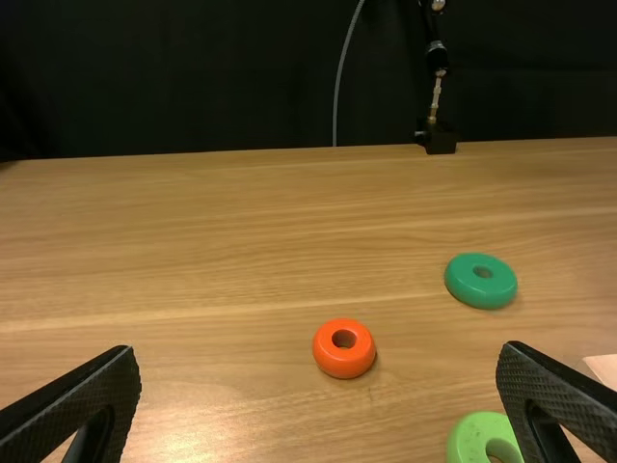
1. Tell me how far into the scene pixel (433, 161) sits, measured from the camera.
56.3 centimetres
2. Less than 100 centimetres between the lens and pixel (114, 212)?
yes
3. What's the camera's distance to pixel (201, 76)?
62.7 centimetres
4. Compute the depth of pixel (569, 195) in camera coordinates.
47.6 centimetres
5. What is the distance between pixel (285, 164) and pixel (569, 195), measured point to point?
37.7 centimetres
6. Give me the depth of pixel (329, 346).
25.2 centimetres
